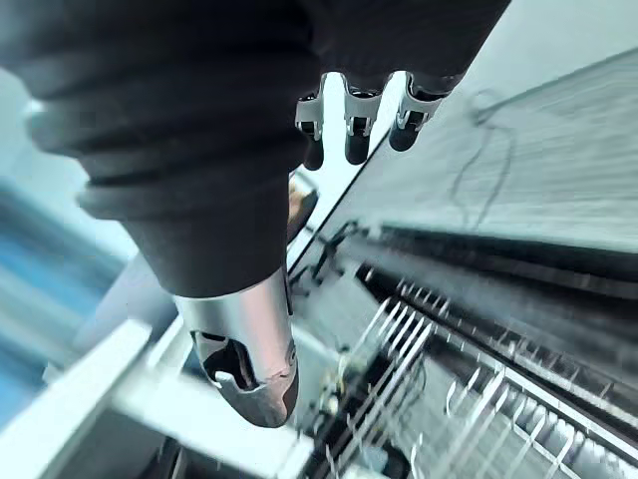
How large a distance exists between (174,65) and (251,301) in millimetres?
55

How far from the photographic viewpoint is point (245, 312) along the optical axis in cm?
8.2

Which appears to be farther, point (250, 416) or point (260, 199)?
point (250, 416)

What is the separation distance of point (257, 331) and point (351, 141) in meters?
0.145

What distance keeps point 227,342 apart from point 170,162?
5.7cm

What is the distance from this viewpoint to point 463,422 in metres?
0.254

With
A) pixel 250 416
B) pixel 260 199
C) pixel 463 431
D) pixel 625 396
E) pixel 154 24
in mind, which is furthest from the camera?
pixel 463 431

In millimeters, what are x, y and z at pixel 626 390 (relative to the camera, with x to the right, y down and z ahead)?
(177, 79, 166)

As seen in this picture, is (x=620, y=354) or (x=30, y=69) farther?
(x=620, y=354)

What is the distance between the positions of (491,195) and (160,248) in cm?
130.9

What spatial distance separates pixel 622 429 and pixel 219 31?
255mm

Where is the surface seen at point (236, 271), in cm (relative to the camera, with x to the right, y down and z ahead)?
(-1.8, 0.5, 7.3)

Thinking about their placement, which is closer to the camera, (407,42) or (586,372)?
(407,42)

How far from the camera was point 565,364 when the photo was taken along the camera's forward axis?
0.198 m

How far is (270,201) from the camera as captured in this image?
6.4 centimetres

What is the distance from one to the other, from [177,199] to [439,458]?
31.4 cm

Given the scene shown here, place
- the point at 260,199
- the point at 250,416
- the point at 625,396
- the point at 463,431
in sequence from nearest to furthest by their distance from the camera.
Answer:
the point at 260,199 < the point at 250,416 < the point at 625,396 < the point at 463,431

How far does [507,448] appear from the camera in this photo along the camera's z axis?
0.687 feet

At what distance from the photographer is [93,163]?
52mm

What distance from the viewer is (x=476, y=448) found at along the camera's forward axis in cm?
22.9

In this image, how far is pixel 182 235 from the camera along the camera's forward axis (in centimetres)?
6.1

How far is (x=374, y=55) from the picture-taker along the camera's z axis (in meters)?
0.063

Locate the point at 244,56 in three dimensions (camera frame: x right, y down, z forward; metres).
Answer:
(-0.010, -0.029, 0.045)
